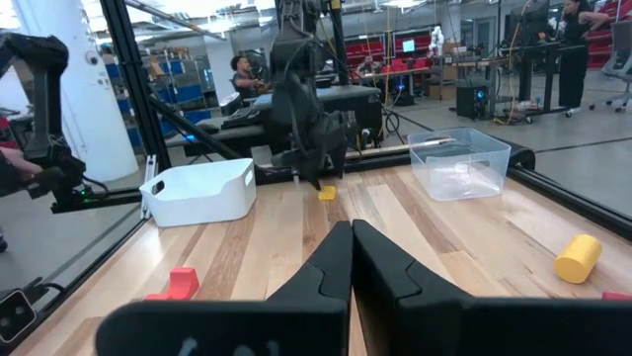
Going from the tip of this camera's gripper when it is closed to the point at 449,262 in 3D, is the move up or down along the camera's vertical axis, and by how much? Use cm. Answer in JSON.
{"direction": "down", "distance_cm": 8.2}

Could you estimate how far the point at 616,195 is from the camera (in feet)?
7.713

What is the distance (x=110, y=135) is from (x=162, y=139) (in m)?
3.622

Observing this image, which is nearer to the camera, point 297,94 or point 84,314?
point 84,314

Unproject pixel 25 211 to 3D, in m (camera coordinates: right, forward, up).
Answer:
(-2.859, 3.044, -0.291)

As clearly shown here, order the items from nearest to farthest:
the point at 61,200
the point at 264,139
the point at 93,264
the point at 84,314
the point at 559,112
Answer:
the point at 84,314, the point at 93,264, the point at 61,200, the point at 264,139, the point at 559,112

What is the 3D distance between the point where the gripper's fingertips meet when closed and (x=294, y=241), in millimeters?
393

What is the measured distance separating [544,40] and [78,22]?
18.021 ft

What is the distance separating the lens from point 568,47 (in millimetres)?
4095

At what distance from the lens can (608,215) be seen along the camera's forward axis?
42.0 centimetres

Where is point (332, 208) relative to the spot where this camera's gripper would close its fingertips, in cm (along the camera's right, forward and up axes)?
(1.0, 48.1, -3.2)

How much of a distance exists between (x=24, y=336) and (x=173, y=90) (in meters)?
4.273

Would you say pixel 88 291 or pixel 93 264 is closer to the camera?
pixel 88 291

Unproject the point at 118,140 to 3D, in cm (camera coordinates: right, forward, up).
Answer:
(-239.1, 373.9, 47.3)

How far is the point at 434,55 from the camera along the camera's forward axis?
14.466 feet

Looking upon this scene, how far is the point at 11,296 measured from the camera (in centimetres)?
35.3

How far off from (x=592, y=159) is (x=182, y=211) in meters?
3.772

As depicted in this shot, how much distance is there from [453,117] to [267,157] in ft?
13.929

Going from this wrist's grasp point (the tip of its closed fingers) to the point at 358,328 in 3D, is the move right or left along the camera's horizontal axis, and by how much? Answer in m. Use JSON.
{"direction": "right", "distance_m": 0.027}

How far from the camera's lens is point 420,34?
4340 mm

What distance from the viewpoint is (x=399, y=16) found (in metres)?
4.256

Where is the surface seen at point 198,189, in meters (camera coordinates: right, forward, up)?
(-0.261, 0.681, -0.018)

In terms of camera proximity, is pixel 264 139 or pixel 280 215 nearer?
pixel 280 215

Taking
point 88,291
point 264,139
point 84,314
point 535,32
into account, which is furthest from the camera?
point 535,32

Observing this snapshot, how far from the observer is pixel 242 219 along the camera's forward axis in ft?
1.949

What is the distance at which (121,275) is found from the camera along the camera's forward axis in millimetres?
459

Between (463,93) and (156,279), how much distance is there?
5212mm
